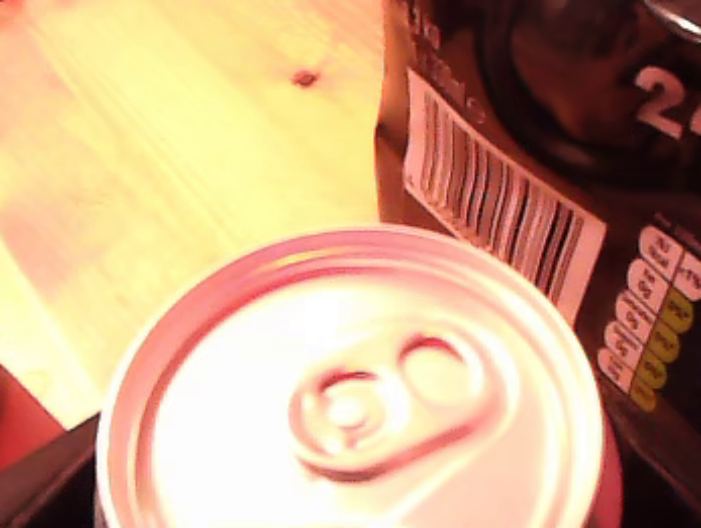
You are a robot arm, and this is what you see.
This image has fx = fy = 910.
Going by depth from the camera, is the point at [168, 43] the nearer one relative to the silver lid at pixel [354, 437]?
no
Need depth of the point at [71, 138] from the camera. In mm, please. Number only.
312
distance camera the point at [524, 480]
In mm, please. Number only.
92
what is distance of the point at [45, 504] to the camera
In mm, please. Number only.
102
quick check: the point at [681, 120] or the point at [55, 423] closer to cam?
point at [681, 120]
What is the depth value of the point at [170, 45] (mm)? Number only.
344
